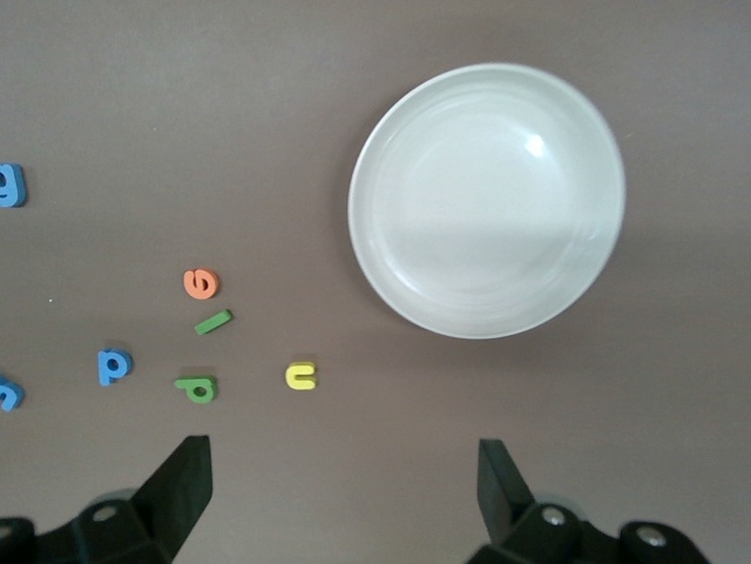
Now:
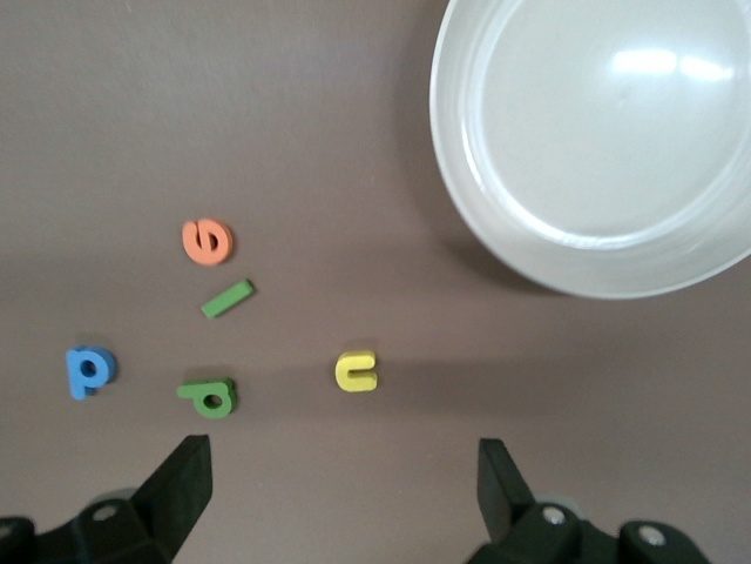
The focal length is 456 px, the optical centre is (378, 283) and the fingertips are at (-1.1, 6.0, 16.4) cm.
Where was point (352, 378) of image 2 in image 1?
[297, 380]
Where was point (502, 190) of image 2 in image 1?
[397, 264]
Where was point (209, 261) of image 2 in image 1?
[201, 296]
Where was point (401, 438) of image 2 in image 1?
[332, 423]
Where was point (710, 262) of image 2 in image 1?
[534, 317]
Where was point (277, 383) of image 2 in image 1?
[245, 381]
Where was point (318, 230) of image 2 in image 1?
[277, 280]
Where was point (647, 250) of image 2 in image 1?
[497, 306]
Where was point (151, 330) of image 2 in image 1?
[159, 340]
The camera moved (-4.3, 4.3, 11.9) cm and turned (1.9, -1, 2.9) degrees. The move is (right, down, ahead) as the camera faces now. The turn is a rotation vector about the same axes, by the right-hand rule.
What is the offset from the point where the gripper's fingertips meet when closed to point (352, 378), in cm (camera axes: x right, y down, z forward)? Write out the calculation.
In image 1: (297, 380)
Lens distortion: small
Corrected for the turn = (297, 380) rotated by (-1.9, 1, -2.9) degrees = (310, 399)
Shift in x = 310 - 352 = -42 px
Pixels from centre = 310 - 378 = -68 px
Depth = (focal length * move right - pixels from centre * move ahead) / shift = (456 * (-4.3) - (-68) * 11.9) / (-42) = (-1960.8 - (-809.2)) / (-42) = -1151.6 / (-42) = 27.4 cm
Right of the camera = (x - centre x) * depth / focal length = (352 - 378) * 27.4 / 456 = -1.6 cm
Down from the camera = (y - centre y) * depth / focal length = (378 - 283) * 27.4 / 456 = 5.7 cm
Offset = (right, down, depth) - fingertips = (-1.6, 5.7, 27.4) - (-1.1, 6.0, 16.4) = (-0.5, -0.3, 11.0) cm
Would closing now pinch that exact spot? no
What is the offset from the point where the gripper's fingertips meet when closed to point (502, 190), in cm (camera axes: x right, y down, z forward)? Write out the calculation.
In image 1: (397, 264)
Lens distortion: small
Corrected for the turn = (397, 264) rotated by (-1.9, 1, -2.9) degrees = (404, 278)
Shift in x = 404 - 502 = -98 px
Pixels from centre = 404 - 378 = 26 px
Depth = (focal length * move right - pixels from centre * move ahead) / shift = (456 * (-4.3) - 26 * 11.9) / (-98) = (-1960.8 - 309.4) / (-98) = -2270.2 / (-98) = 23.2 cm
Right of the camera = (x - centre x) * depth / focal length = (502 - 378) * 23.2 / 456 = 6.3 cm
Down from the camera = (y - centre y) * depth / focal length = (190 - 283) * 23.2 / 456 = -4.7 cm
Offset = (right, down, depth) - fingertips = (6.3, -4.7, 23.2) - (-1.1, 6.0, 16.4) = (7.4, -10.7, 6.8) cm
Would closing now pinch that exact spot? no
